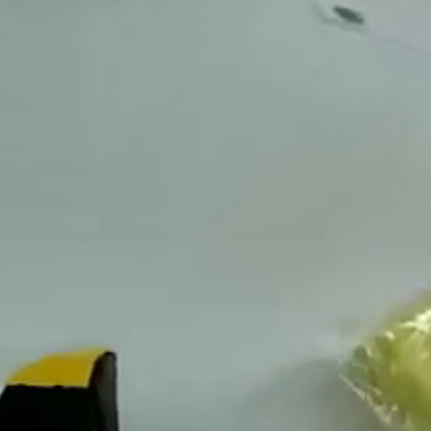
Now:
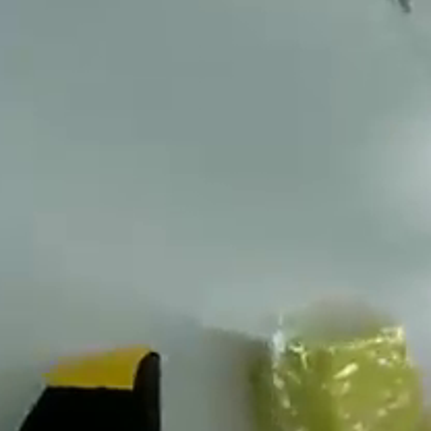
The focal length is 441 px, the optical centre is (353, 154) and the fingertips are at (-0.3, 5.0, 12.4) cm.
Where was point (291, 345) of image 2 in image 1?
[356, 344]
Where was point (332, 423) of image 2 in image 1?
[422, 392]
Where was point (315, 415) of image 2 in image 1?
[402, 392]
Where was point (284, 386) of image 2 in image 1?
[352, 379]
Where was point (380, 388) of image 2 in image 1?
out of view
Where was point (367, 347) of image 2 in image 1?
[430, 315]
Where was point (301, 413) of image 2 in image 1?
[392, 394]
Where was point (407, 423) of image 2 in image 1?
out of view
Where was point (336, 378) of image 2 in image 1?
[405, 353]
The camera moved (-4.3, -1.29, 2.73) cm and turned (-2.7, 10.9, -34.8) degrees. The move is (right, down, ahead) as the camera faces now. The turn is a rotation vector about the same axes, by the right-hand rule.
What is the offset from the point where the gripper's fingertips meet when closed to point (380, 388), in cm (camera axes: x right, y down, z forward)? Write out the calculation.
In image 1: out of view, so can't triangulate
Estimated depth ≈ 16.3 cm
Right of the camera ≈ 1.1 cm
Down from the camera ≈ 9.6 cm
From the fingertips = (right, down, depth) − fingertips = (1.1, 9.6, 16.3) − (-0.3, 5.0, 12.4) = (1.4, 4.6, 3.9) cm
Is that point where the fingertips would close? no
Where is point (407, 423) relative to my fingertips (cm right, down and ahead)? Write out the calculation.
In image 1: out of view, so can't triangulate
Estimated depth ≈ 17.6 cm
Right of the camera ≈ 2.5 cm
Down from the camera ≈ 12.5 cm
From the fingertips = (right, down, depth) − fingertips = (2.5, 12.5, 17.6) − (-0.3, 5.0, 12.4) = (2.8, 7.5, 5.2) cm
Is that point where the fingertips would close? no
